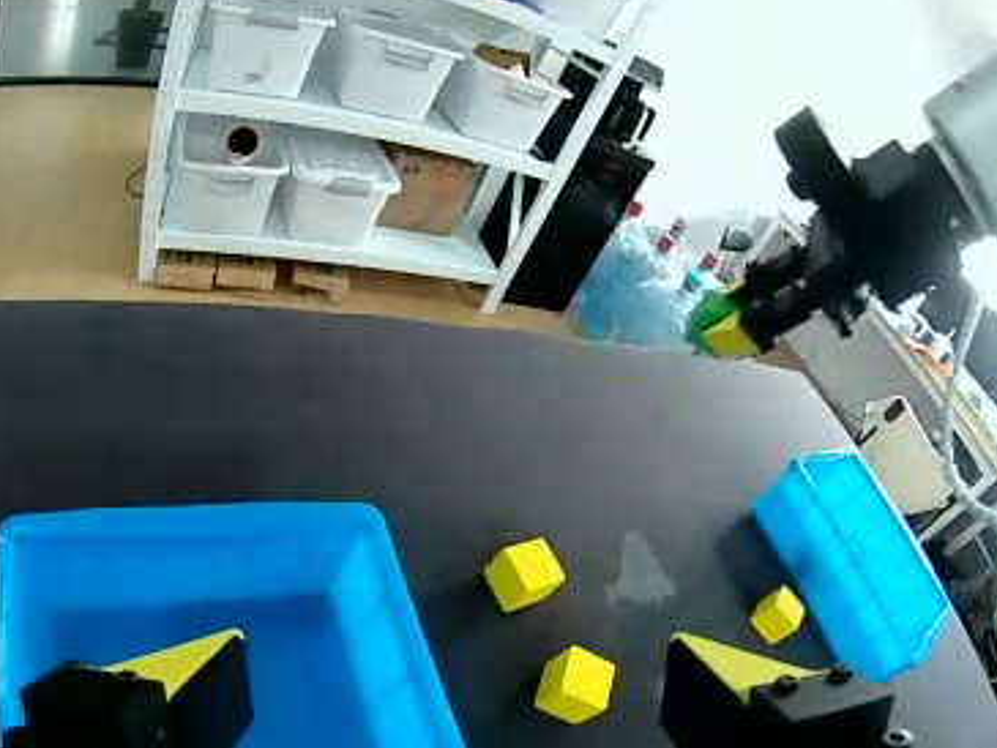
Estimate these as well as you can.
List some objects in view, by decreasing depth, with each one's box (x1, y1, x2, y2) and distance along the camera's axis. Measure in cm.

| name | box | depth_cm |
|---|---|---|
| white metal shelf | [158, 202, 497, 287] | 173.7 |
| cardboard box | [216, 254, 276, 292] | 150.4 |
| white plastic storage bin | [281, 128, 402, 246] | 138.2 |
| white plastic storage bin | [440, 55, 571, 150] | 130.8 |
| white plastic storage bin | [164, 117, 290, 235] | 127.4 |
| white metal shelf | [178, 52, 552, 180] | 117.3 |
| white plastic storage bin | [333, 11, 470, 120] | 116.4 |
| yellow cube | [751, 587, 806, 644] | 38.0 |
| large blue plastic tray | [754, 450, 951, 680] | 37.5 |
| yellow cube | [483, 538, 565, 612] | 31.4 |
| yellow cube | [535, 644, 615, 723] | 27.8 |

